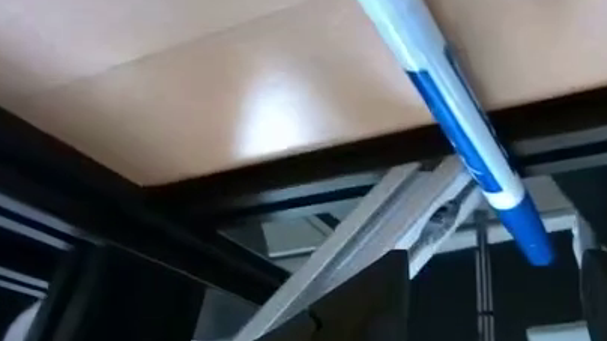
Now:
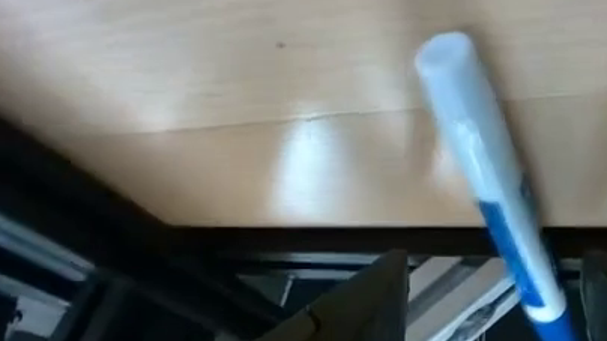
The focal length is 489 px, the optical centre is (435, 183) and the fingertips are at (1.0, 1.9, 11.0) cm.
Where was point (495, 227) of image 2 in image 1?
[432, 104]
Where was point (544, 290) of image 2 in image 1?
[498, 174]
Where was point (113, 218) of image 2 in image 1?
[85, 181]
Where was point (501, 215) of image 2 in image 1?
[431, 85]
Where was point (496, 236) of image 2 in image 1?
[437, 116]
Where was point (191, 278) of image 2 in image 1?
[176, 236]
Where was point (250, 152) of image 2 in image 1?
[201, 81]
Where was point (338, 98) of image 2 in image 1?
out of view
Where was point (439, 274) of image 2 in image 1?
[397, 184]
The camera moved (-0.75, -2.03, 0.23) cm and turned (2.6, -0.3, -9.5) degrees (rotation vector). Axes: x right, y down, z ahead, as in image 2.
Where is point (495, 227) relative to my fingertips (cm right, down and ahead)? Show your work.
In image 1: (432, 104)
Lens distortion: small
With the camera's turn undone = (432, 104) rotated by (-2.6, 0.3, 9.5) degrees = (446, 127)
Shift in y = 127 - 227 = -100 px
Pixels from centre = 127 - 183 = -56 px
Depth = (focal length * move down - pixels from centre * move ahead) / shift = (489 * (-2.03) - (-56) * 0.23) / (-100) = (-992.67 - (-12.88)) / (-100) = -979.79 / (-100) = 9.8 cm
Right of the camera = (x - centre x) * depth / focal length = (495 - 435) * 9.8 / 489 = 1.2 cm
Down from the camera = (y - centre y) * depth / focal length = (227 - 183) * 9.8 / 489 = 0.9 cm
From the fingertips = (right, down, depth) - fingertips = (1.2, 0.9, 9.8) - (1.0, 1.9, 11.0) = (0.2, -1.0, -1.2) cm
Between the fingers? maybe
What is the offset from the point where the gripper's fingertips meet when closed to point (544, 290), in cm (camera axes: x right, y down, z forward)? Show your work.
In image 1: (498, 174)
Lens distortion: small
With the camera's turn undone = (498, 174) rotated by (-2.6, 0.3, 9.5) degrees = (499, 207)
Shift in y = 207 - 290 = -83 px
Pixels from centre = 207 - 183 = 24 px
Depth = (focal length * move down - pixels from centre * move ahead) / shift = (489 * (-2.03) - 24 * 0.23) / (-83) = (-992.67 - 5.52) / (-83) = -998.19 / (-83) = 12.0 cm
Right of the camera = (x - centre x) * depth / focal length = (544 - 435) * 12.0 / 489 = 2.7 cm
Down from the camera = (y - centre y) * depth / focal length = (290 - 183) * 12.0 / 489 = 2.6 cm
From the fingertips = (right, down, depth) - fingertips = (2.7, 2.6, 12.0) - (1.0, 1.9, 11.0) = (1.7, 0.7, 1.0) cm
Between the fingers? maybe
